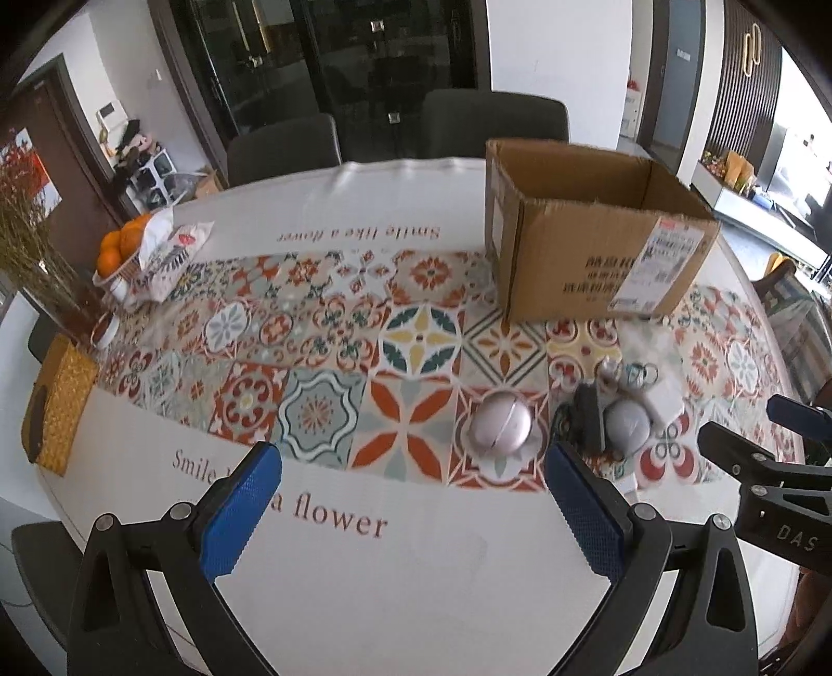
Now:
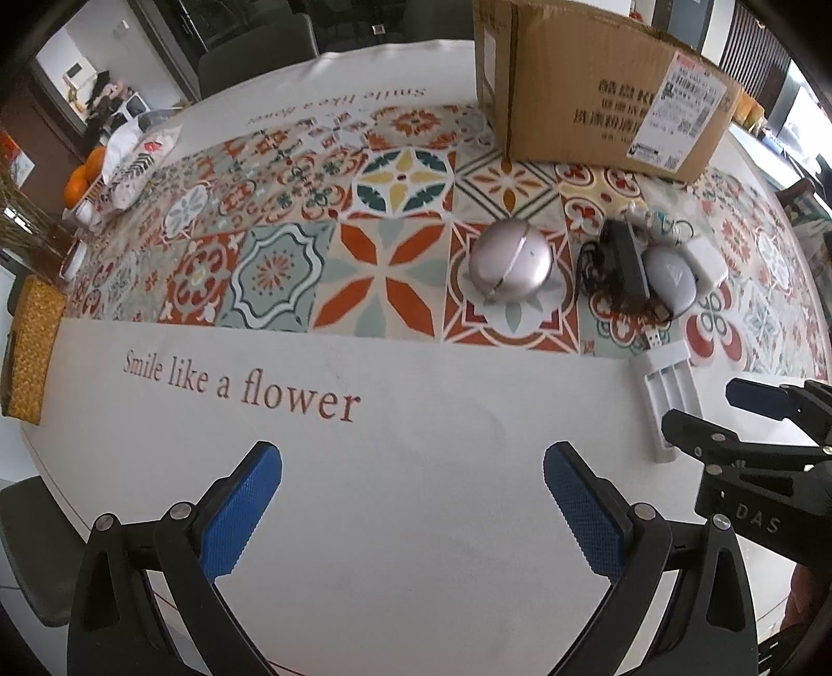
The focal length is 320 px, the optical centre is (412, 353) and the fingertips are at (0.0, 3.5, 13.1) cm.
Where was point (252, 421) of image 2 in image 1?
[302, 531]
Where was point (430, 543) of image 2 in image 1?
[434, 619]
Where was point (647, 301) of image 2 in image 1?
[604, 450]
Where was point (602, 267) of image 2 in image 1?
[571, 425]
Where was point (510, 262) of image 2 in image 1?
[499, 432]
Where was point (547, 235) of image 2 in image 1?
[532, 396]
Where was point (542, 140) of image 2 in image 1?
[536, 308]
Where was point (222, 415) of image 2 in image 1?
[275, 523]
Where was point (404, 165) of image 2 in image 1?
[421, 324]
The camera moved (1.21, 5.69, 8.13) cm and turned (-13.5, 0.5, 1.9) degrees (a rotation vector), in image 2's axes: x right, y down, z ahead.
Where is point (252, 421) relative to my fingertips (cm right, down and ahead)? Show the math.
Same point in image 1: (302, 531)
Lens distortion: large, but it mostly cancels out here
Without the rotation = (302, 531) rotated by (13.5, -0.5, -1.9) degrees = (314, 446)
Disparity in x = 314 - 252 = 62 px
Pixels from centre = 314 - 412 = -98 px
Depth = (focal length × move right - pixels from centre × move ahead) / disparity = (320 × 1.21 - (-98) × 8.13) / 62 = (387.2 - (-796.74)) / 62 = 1183.94 / 62 = 19.1 cm
Right of the camera ≈ -10.7 cm
Down from the camera ≈ 4.5 cm
From the fingertips = (right, down, depth) - fingertips = (-10.7, 4.5, 19.1) - (0.0, 3.5, 13.1) = (-10.7, 1.0, 6.0) cm
If I closed now, would that point be between the fingertips? no
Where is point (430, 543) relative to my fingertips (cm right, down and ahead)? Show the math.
Same point in image 1: (434, 619)
Lens distortion: too large to triangulate
Depth ≈ 16.3 cm
Right of the camera ≈ 1.0 cm
Down from the camera ≈ 11.1 cm
From the fingertips = (right, down, depth) - fingertips = (1.0, 11.1, 16.3) - (0.0, 3.5, 13.1) = (1.0, 7.6, 3.2) cm
If I closed now, would that point be between the fingertips? no
